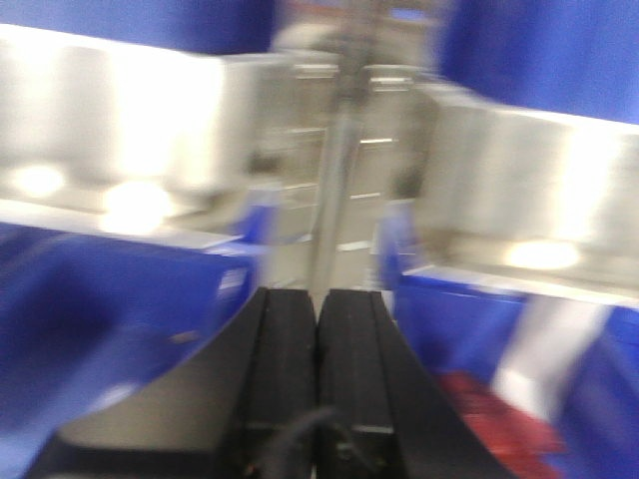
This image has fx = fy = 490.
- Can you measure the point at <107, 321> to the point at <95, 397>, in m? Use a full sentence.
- The real-world distance between the point at <107, 321> and the point at <95, 397> is approximately 0.151m.
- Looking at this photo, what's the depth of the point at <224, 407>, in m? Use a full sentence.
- In camera coordinates, the point at <224, 407> has a depth of 0.069m.
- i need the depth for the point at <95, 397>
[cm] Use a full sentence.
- The point at <95, 397> is at a depth of 82.8cm.
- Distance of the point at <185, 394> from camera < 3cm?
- Nope.
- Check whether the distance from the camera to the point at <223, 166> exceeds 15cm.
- Yep.
